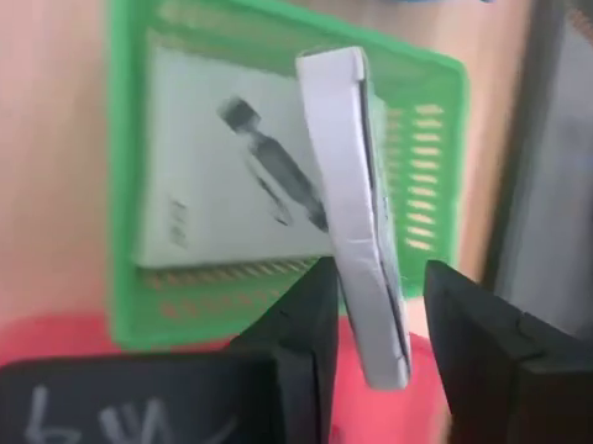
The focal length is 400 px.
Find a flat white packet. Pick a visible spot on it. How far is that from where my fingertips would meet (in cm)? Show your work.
Where the fingertips would meet: at (387, 288), depth ≈ 10.9 cm
Flat white packet: at (355, 211), depth ≈ 8.5 cm
Forward = object depth - fingertip depth = 8.5 - 10.9 = -2.4 cm
Right of the fingertips ≈ -0.9 cm
Down from the fingertips ≈ -2.0 cm
Distance = √(forward² + right² + down²) = √((-2.4)² + (-0.9)² + (-2.0)²) = 3.3 cm
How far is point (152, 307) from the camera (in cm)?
13.2
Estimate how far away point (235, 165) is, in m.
0.171
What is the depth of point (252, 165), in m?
0.176
